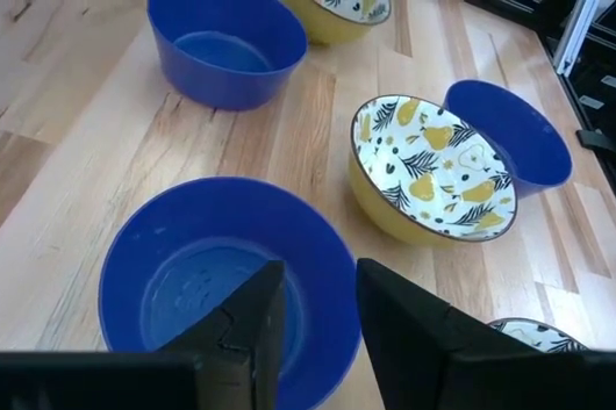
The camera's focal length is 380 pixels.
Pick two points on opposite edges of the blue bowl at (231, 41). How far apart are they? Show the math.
Actual span ≈ 11.2 cm
Edge pixels: (159, 55), (303, 55)
Span in the image = 303 - 159 = 144 px
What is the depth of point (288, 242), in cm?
22.3
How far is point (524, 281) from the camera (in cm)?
29.4
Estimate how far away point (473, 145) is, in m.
0.28
